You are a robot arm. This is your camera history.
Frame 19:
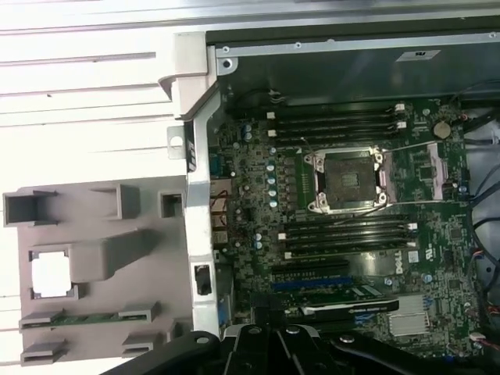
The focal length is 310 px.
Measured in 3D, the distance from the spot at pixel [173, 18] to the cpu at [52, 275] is 34.1 cm.
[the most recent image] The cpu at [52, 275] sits 34.7 cm from the camera.
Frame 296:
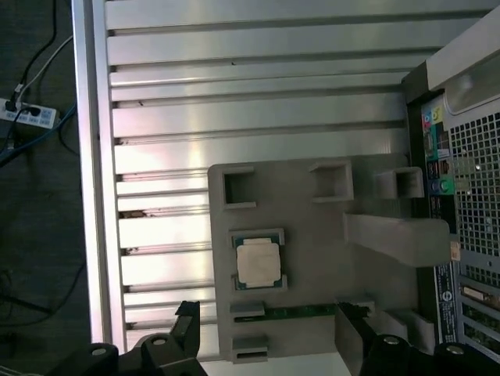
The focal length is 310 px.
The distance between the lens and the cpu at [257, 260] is 31.2 cm.
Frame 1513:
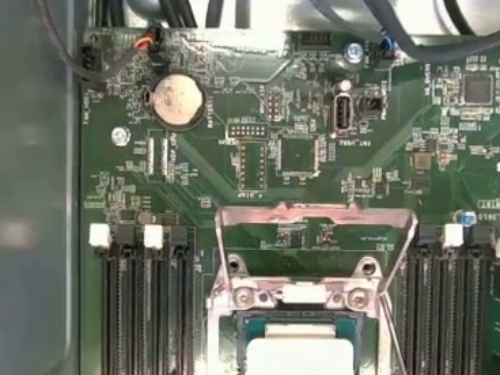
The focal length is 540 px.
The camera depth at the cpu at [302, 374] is 21.2 cm.
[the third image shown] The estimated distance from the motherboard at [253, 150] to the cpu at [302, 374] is 9.4 cm.
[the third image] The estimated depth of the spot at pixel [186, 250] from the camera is 21.7 cm.
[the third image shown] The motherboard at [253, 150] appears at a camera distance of 22.5 cm.
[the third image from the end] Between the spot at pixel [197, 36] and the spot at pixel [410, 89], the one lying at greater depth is the spot at pixel [410, 89].
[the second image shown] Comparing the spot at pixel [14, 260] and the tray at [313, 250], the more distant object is the spot at pixel [14, 260].
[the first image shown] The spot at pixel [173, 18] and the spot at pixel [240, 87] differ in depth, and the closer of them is the spot at pixel [240, 87].
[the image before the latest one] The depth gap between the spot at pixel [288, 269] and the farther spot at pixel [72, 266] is 79.8 cm.
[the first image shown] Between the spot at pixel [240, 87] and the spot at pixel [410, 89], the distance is 19.3 cm.
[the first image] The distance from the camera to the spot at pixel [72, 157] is 37.4 cm.
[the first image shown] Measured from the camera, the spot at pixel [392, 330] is 35.1 cm away.
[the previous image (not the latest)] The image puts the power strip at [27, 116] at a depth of 111.5 cm.
